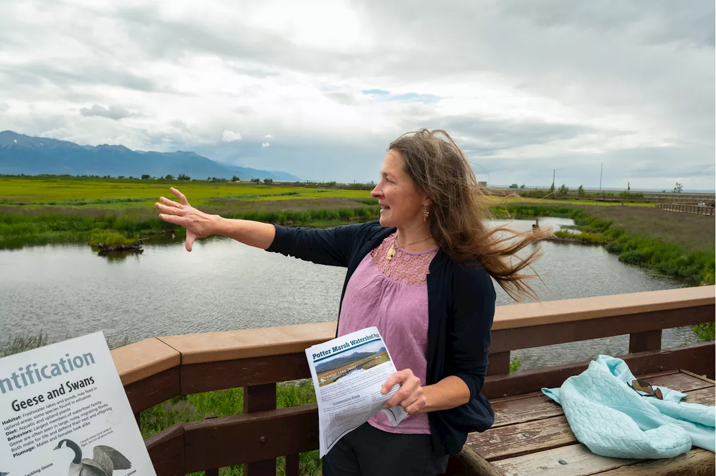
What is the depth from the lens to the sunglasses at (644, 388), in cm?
193.5
